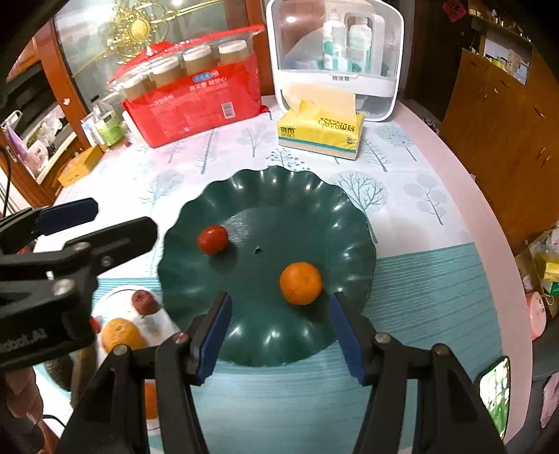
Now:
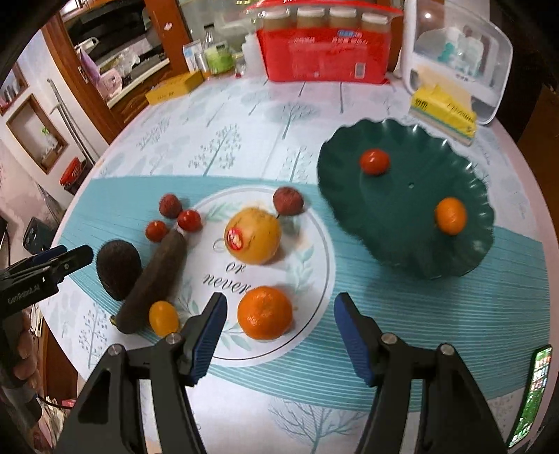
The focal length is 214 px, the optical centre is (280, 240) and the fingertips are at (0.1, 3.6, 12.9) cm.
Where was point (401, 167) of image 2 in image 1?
[250, 230]
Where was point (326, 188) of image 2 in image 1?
[165, 286]
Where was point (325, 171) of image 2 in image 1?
[168, 264]
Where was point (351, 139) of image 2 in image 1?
[197, 213]
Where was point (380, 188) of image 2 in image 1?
[222, 268]
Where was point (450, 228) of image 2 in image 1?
[299, 299]
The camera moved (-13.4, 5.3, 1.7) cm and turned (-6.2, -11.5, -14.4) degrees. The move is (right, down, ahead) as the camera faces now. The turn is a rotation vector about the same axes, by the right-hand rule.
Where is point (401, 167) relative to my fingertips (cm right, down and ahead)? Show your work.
In image 1: (250, 230)
Lens distortion: too large to triangulate
Depth by eye ≈ 23.1 cm
Right of the camera ≈ 15.6 cm
Down from the camera ≈ -9.3 cm
From the fingertips = (right, down, depth) - fingertips = (15.6, -9.3, 23.1) - (0.1, 3.6, 12.9) = (15.5, -12.9, 10.2) cm
Is that point where the fingertips would close? no
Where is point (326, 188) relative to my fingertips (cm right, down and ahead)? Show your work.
In image 1: (165, 286)
Lens distortion: too large to triangulate
Depth by eye ≈ 21.0 cm
Right of the camera ≈ 4.7 cm
Down from the camera ≈ -5.3 cm
From the fingertips = (right, down, depth) - fingertips = (4.7, -5.3, 21.0) - (0.1, 3.6, 12.9) = (4.6, -8.9, 8.1) cm
Is that point where the fingertips would close? no
